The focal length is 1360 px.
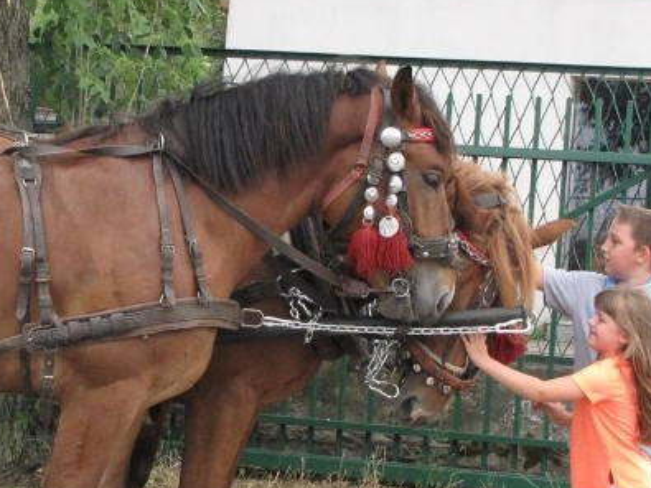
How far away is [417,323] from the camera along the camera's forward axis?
4207mm

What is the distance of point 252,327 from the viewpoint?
4217mm

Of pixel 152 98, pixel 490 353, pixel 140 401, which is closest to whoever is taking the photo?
pixel 140 401

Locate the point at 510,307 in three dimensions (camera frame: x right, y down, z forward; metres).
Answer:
(0.57, 0.20, 4.29)

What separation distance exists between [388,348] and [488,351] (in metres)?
0.33

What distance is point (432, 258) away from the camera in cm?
404

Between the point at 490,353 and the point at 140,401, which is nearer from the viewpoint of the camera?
the point at 140,401

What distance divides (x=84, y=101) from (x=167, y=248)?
272 cm

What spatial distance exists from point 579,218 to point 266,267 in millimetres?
2442

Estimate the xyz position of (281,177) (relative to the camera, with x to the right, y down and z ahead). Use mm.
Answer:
(-135, -201, 4087)

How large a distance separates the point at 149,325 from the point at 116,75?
2831 millimetres

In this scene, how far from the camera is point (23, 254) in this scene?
3730mm

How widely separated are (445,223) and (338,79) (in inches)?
21.6

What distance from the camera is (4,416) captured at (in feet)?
21.5

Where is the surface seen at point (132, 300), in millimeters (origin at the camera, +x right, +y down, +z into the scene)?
(-537, 158, 3750)

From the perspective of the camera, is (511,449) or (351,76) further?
(511,449)

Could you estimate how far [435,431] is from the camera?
6.77 m

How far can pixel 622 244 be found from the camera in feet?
15.0

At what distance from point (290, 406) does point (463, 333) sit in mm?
2875

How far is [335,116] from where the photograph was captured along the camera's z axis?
4130 millimetres

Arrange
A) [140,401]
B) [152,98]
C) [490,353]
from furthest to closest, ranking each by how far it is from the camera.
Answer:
1. [152,98]
2. [490,353]
3. [140,401]

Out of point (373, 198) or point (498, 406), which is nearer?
point (373, 198)

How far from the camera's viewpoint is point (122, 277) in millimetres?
3770
